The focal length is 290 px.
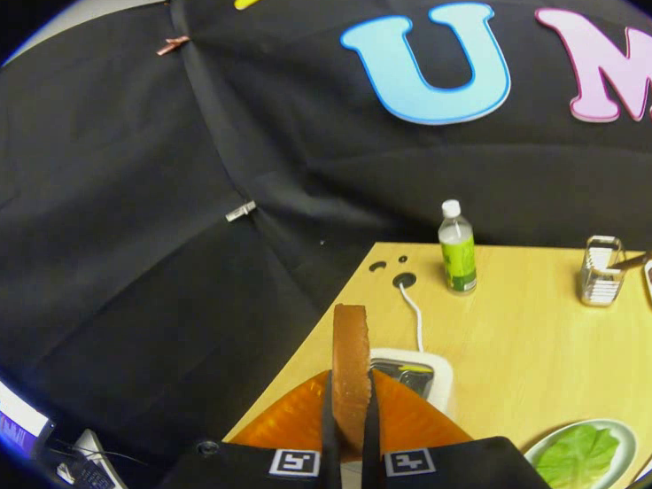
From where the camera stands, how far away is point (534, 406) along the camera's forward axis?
0.259 meters

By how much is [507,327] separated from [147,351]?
799 millimetres

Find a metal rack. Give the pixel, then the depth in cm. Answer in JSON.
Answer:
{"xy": [601, 271], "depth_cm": 30.9}

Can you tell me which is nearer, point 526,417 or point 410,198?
point 526,417

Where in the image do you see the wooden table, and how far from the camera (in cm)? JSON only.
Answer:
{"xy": [543, 346], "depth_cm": 33.4}

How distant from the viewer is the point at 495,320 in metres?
0.426

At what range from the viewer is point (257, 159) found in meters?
0.806

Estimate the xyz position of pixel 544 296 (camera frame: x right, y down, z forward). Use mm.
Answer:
(397, 104, 414)

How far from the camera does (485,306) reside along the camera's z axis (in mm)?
464

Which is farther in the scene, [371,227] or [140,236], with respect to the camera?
[371,227]

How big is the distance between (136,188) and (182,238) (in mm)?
199

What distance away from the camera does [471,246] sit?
1.510ft

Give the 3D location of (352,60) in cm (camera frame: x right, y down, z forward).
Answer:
(4.2, -45.8, 50.7)

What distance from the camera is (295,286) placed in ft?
3.102

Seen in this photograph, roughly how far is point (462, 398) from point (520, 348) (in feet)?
0.435

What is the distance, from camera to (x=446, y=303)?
0.512m

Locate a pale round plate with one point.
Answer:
(623, 448)

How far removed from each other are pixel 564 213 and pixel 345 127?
0.547m

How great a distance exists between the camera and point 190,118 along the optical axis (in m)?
0.712

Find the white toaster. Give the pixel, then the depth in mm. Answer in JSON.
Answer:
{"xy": [435, 377], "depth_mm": 236}

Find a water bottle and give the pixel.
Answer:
(457, 249)

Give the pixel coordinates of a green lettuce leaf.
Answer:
(577, 457)

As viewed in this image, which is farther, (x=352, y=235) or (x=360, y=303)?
(x=352, y=235)
